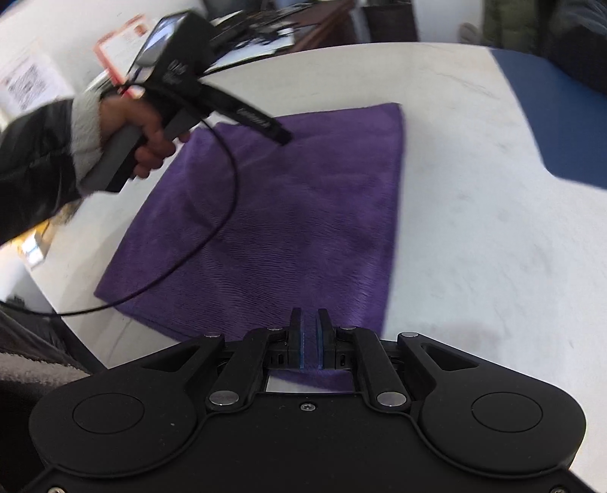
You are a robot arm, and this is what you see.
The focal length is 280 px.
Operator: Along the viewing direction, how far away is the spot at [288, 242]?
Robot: 9.4 in
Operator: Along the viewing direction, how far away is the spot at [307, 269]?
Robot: 8.6 in
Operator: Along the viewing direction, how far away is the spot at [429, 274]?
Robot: 7.4 in
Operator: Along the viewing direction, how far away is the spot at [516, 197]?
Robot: 7.6 in
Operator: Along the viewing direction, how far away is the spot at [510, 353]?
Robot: 5.5 in
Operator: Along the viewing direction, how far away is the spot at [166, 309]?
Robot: 9.5 in
